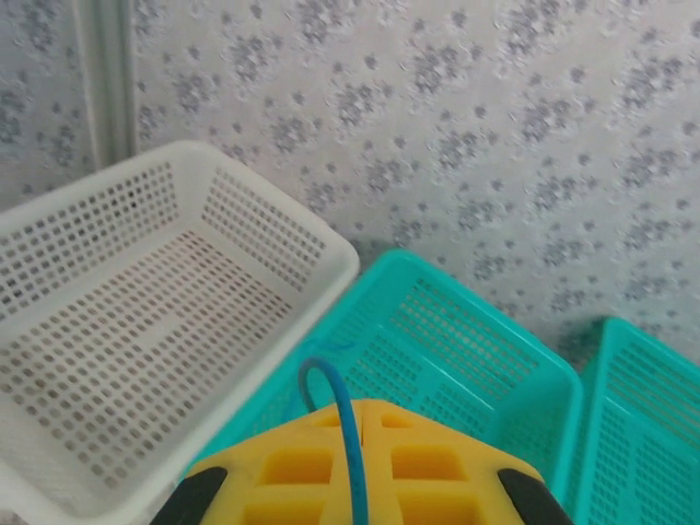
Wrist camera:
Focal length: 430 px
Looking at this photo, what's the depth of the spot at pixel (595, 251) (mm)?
roughly 498 millimetres

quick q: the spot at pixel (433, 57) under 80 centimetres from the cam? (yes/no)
yes

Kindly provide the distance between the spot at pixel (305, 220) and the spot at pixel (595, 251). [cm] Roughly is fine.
roughly 34 centimetres

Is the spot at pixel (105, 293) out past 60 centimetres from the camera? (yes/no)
no

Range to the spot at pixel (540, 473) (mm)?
roughly 395 millimetres

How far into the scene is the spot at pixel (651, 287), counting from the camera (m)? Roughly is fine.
roughly 0.51 metres

